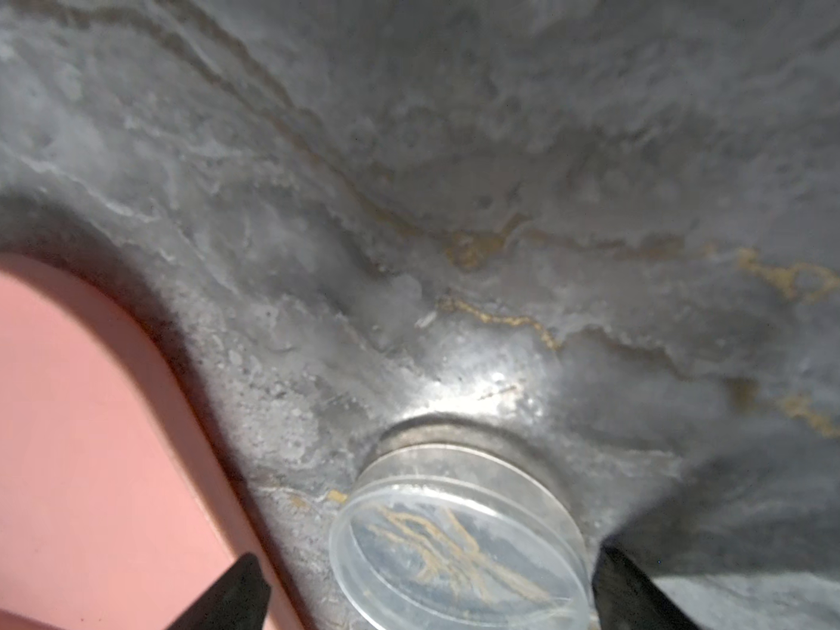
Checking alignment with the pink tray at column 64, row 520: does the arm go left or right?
Left
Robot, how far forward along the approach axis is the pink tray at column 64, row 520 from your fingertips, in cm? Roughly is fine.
5 centimetres
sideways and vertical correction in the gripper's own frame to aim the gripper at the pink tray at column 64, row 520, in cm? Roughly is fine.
Left 15 centimetres, then down 4 centimetres
